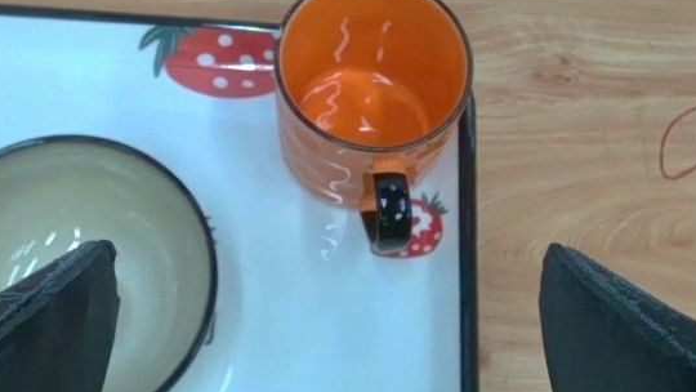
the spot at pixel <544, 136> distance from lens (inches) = 18
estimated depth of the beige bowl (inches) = 15
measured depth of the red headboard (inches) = Not in the image.
